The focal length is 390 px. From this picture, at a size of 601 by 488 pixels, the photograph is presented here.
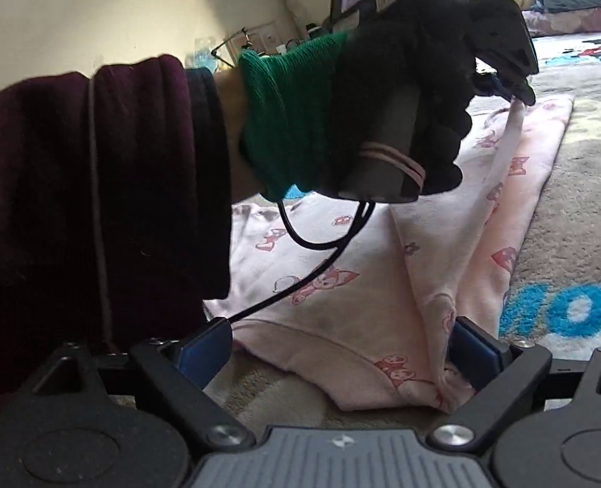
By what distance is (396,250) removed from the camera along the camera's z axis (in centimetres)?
21.8

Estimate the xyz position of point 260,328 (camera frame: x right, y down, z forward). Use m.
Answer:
(-0.023, 0.047, 0.210)

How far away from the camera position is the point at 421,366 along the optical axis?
140 millimetres

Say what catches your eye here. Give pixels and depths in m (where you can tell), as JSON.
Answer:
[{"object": "cable", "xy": [331, 260]}, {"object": "garment", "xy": [448, 246], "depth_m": 0.185}]

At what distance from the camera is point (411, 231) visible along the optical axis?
0.704 feet

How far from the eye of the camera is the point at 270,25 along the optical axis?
2.155m

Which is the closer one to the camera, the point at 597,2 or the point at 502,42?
the point at 502,42

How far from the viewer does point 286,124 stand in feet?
0.584

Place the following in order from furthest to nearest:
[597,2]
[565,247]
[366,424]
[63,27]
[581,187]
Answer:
[63,27]
[597,2]
[581,187]
[565,247]
[366,424]

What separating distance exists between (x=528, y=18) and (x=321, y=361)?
1300mm

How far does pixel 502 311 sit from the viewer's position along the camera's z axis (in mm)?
148

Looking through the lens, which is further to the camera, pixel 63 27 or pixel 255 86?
pixel 63 27

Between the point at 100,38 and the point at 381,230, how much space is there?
1996 mm

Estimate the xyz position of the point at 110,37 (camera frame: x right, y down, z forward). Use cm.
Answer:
(-100.8, -103.8, 159.2)

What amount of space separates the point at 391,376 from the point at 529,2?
1.386 metres

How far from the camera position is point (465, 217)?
0.664ft

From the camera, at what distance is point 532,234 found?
17.9 centimetres

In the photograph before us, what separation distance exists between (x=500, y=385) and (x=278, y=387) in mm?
124
